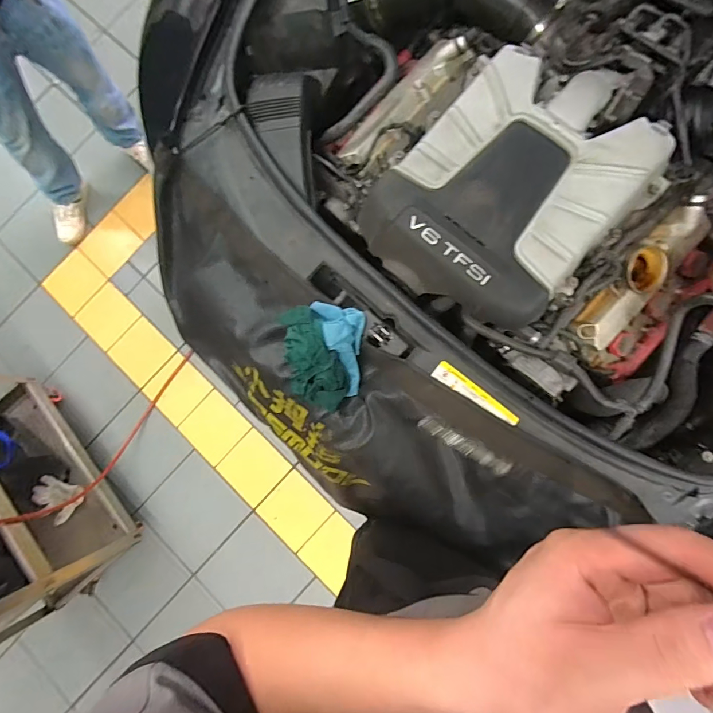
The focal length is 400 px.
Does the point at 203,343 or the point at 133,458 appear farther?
the point at 133,458

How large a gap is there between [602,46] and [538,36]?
9.8 centimetres

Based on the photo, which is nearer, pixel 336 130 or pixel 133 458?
pixel 336 130

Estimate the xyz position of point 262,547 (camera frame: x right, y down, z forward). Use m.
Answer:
(-0.328, 0.669, 1.391)

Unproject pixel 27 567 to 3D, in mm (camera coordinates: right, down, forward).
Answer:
(-835, 536, 1008)

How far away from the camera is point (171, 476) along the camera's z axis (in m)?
1.45

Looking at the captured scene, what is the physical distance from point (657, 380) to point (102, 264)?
180.0cm

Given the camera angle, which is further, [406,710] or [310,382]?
[310,382]

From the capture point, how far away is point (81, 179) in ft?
5.02

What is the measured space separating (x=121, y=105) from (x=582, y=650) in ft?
5.89

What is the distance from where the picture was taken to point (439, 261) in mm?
611

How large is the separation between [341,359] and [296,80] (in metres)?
0.49

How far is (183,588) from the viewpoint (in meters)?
1.42

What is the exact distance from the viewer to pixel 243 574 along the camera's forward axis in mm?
1388

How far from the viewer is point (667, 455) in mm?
669

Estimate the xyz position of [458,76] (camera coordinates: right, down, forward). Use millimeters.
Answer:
(186, -511, 726)

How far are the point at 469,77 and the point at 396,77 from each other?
4.94 inches

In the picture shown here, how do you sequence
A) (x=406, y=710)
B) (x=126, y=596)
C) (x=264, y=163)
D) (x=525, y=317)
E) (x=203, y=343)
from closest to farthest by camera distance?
(x=406, y=710), (x=525, y=317), (x=264, y=163), (x=203, y=343), (x=126, y=596)

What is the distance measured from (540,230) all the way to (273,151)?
44.1 centimetres

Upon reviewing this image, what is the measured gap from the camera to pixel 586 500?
580 millimetres

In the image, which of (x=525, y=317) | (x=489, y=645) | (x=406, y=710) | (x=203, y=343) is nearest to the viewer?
(x=489, y=645)

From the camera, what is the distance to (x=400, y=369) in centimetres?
62.2

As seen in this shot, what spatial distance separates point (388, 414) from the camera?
63.0cm
